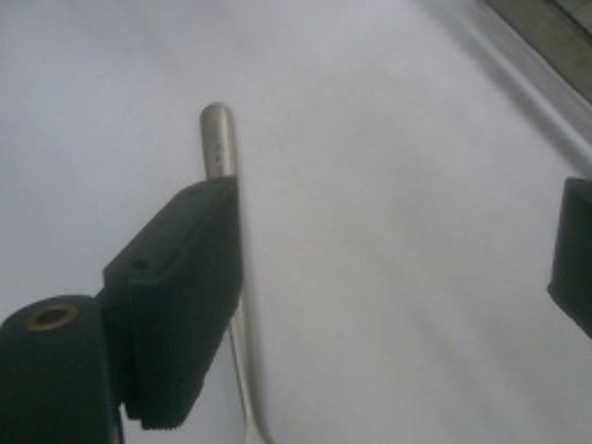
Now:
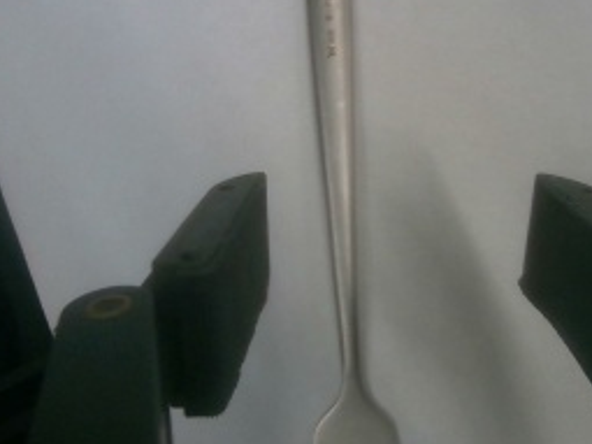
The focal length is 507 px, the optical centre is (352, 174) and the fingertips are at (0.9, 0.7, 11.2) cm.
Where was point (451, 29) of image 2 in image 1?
[308, 153]
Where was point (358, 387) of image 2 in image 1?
[259, 431]
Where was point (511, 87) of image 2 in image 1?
[357, 186]
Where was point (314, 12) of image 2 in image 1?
[208, 155]
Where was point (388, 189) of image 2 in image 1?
[273, 275]
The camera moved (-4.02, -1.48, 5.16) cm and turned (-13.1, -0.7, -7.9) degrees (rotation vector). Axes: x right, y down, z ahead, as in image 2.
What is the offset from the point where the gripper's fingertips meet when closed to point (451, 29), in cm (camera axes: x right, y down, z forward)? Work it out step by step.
In image 1: (308, 153)
Lens distortion: small
Corrected for the turn = (308, 153) rotated by (13.1, 0.7, 7.9) degrees = (324, 28)
Shift in x = 324 - 451 = -127 px
Pixels from centre = 324 - 352 = -28 px
Depth = (focal length · move right - pixels from centre · move ahead) / shift = (507 · (-4.02) - (-28) · 5.16) / (-127) = (-2038.14 - (-144.48)) / (-127) = -1893.66 / (-127) = 14.9 cm
Right of the camera = (x - centre x) · depth / focal length = (451 - 352) · 14.9 / 507 = 2.9 cm
Down from the camera = (y - centre y) · depth / focal length = (29 - 174) · 14.9 / 507 = -4.3 cm
From the fingertips = (right, down, depth) - fingertips = (2.9, -4.3, 14.9) - (0.9, 0.7, 11.2) = (2.0, -5.0, 3.7) cm
Would closing now pinch that exact spot? no
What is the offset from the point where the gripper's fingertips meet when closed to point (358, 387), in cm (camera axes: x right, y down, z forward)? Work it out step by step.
In image 1: (259, 431)
Lens distortion: small
Corrected for the turn = (259, 431) rotated by (13.1, 0.7, 7.9) degrees = (248, 285)
Shift in x = 248 - 358 = -110 px
Pixels from centre = 248 - 352 = -104 px
Depth = (focal length · move right - pixels from centre · move ahead) / shift = (507 · (-4.02) - (-104) · 5.16) / (-110) = (-2038.14 - (-536.64)) / (-110) = -1501.5 / (-110) = 13.7 cm
Right of the camera = (x - centre x) · depth / focal length = (358 - 352) · 13.7 / 507 = 0.2 cm
Down from the camera = (y - centre y) · depth / focal length = (387 - 174) · 13.7 / 507 = 5.8 cm
From the fingertips = (right, down, depth) - fingertips = (0.2, 5.8, 13.7) - (0.9, 0.7, 11.2) = (-0.7, 5.1, 2.5) cm
Would closing now pinch that exact spot? no
